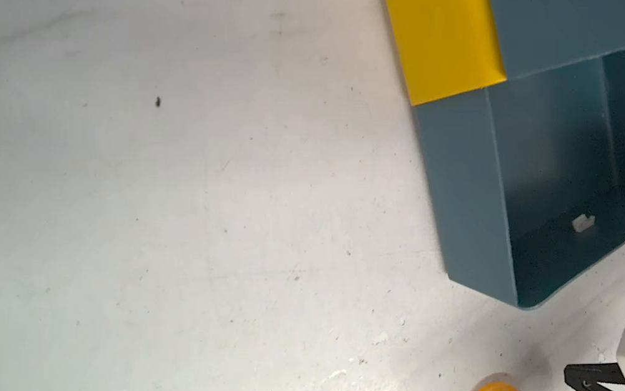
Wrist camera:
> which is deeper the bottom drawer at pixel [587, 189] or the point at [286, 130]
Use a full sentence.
Between the bottom drawer at pixel [587, 189] and the point at [286, 130], the more distant from the lens is the bottom drawer at pixel [587, 189].
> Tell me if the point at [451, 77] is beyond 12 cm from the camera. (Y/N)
Y
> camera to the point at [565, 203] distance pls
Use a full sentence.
The point at [565, 203] sits 27.5 cm from the camera.
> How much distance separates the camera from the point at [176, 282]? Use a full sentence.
The point at [176, 282] has a depth from the camera of 19.5 cm.
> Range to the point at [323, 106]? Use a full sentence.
Seen from the camera, the point at [323, 106] lies at a depth of 21.2 cm.
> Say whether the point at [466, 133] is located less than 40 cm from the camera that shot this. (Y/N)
Y
